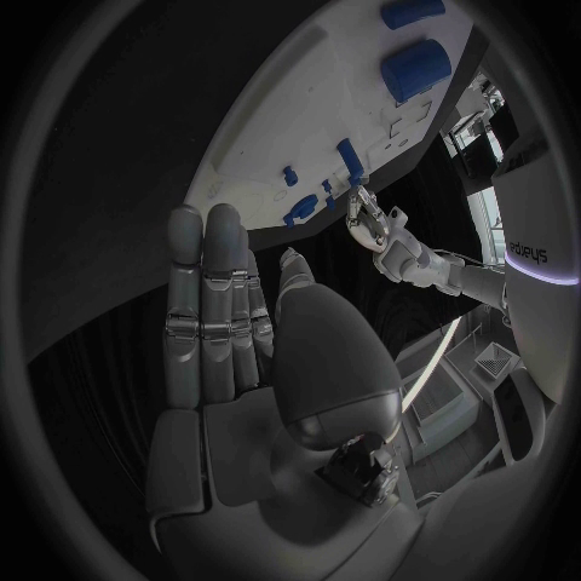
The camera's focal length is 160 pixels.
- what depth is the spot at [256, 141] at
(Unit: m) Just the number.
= 0.099
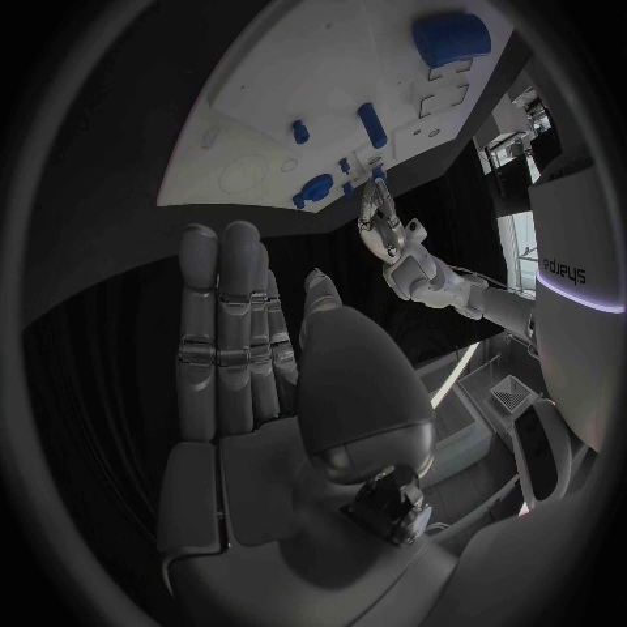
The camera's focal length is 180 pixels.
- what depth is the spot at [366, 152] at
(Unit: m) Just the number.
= 0.223
